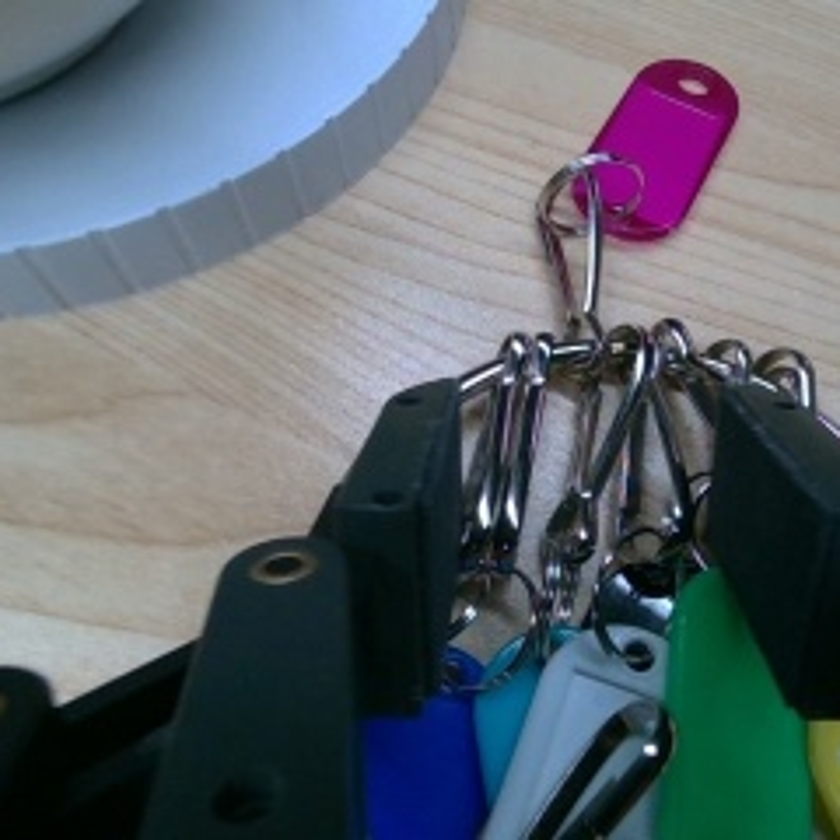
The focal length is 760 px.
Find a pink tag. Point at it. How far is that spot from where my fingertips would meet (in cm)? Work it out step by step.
Where the fingertips would meet: pixel (587, 464), depth ≈ 11.2 cm
Pink tag: pixel (673, 113), depth ≈ 14.7 cm
Ahead = object depth - fingertip depth = 14.7 - 11.2 = 3.5 cm
Right of the fingertips ≈ 2.0 cm
Down from the fingertips ≈ -6.6 cm
Straight-line distance = sqrt(ahead^2 + right^2 + down^2) = sqrt(3.5^2 + 2.0^2 + (-6.6)^2) = 7.7 cm
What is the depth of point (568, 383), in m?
0.125
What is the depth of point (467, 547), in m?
0.112
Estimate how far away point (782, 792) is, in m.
0.076
